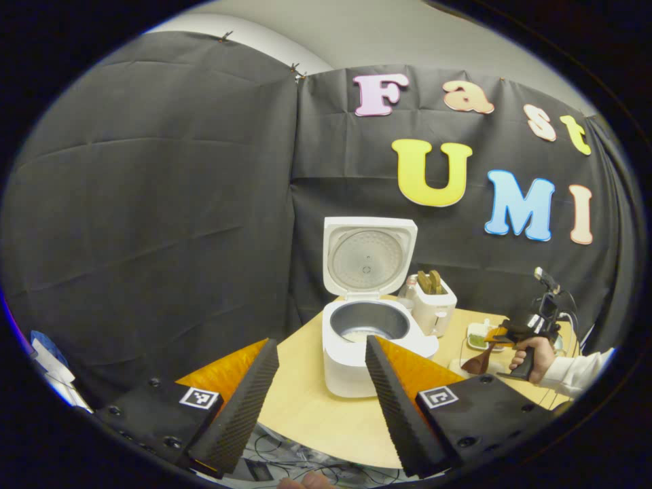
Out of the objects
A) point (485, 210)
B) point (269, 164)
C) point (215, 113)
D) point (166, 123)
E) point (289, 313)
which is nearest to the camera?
point (166, 123)

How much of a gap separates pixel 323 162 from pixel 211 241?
697 millimetres

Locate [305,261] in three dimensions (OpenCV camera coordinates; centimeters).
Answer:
(-11.6, 11.1, 121.0)

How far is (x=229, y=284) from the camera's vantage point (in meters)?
0.84

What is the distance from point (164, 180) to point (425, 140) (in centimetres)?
106.0

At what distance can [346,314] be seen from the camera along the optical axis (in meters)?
0.60

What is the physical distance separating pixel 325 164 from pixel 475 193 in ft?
2.44

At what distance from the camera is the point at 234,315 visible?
2.843 ft

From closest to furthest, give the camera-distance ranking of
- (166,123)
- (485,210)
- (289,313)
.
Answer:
(166,123) < (485,210) < (289,313)

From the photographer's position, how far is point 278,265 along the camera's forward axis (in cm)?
108.8

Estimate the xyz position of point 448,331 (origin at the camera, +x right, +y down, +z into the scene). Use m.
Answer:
(0.460, 0.367, 0.652)

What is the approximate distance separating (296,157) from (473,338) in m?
1.27

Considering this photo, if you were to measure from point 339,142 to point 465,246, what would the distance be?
822 millimetres

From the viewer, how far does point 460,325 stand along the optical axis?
0.68 m

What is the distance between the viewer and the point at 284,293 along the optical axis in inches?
44.92

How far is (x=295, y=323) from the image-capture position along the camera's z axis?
4.038 feet

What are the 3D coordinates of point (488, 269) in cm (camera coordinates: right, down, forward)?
(74.7, 13.0, 78.1)

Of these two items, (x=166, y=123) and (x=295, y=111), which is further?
(x=295, y=111)

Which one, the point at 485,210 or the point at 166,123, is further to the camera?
the point at 485,210

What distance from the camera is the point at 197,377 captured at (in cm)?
7.6

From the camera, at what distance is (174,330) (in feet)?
2.00

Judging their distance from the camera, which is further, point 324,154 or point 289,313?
point 289,313

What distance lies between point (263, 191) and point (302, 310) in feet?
2.61
